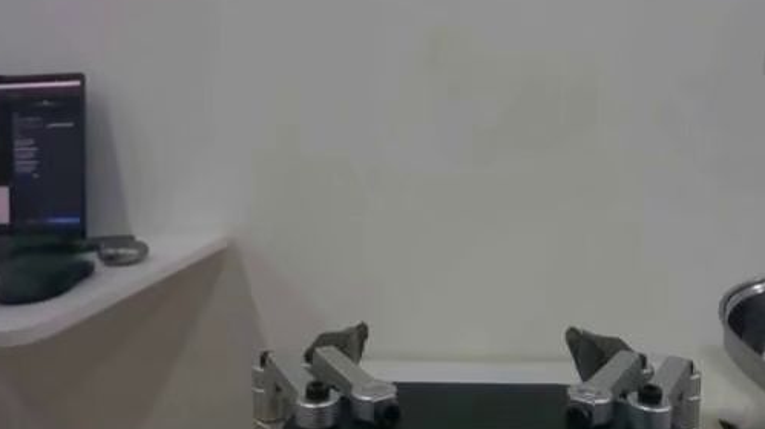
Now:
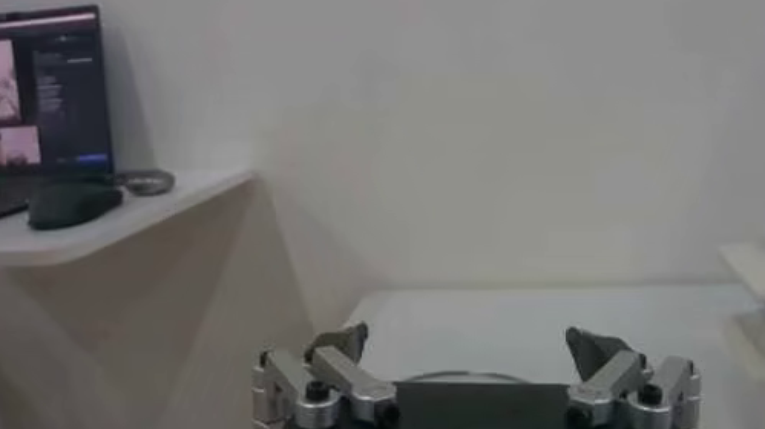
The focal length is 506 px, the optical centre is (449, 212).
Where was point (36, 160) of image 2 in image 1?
[4, 220]
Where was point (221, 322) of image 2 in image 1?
[185, 388]
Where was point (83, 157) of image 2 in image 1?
[55, 219]
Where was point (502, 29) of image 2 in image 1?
[475, 115]
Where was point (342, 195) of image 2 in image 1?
[316, 264]
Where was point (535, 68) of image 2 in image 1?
[506, 151]
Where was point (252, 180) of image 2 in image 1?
[227, 248]
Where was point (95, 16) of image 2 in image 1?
[81, 83]
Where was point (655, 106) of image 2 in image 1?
[618, 191]
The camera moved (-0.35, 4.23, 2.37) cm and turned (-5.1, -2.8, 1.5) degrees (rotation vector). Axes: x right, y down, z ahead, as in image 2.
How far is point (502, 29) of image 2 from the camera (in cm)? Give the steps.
Same point in image 1: (475, 115)
Lens distortion: small
Without the rotation = (475, 115) rotated by (5.1, 2.8, -1.5) degrees = (498, 66)
Shift in y = 66 − 29 = 37 px
Pixels from centre = 66 − 212 = -146 px
Depth = (focal length × move down − pixels from centre × move ahead) / shift = (506 × 4.23 − (-146) × 2.37) / 37 = (2140.38 − (-346.02)) / 37 = 2486.4 / 37 = 67.2 cm
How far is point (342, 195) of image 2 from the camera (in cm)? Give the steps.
Same point in image 1: (316, 264)
Lens distortion: small
Without the rotation = (316, 264) rotated by (5.1, 2.8, -1.5) degrees = (344, 222)
Shift in y = 222 − 195 = 27 px
Pixels from centre = 222 − 212 = 10 px
Depth = (focal length × move down − pixels from centre × move ahead) / shift = (506 × 4.23 − 10 × 2.37) / 27 = (2140.38 − 23.7) / 27 = 2116.68 / 27 = 78.4 cm
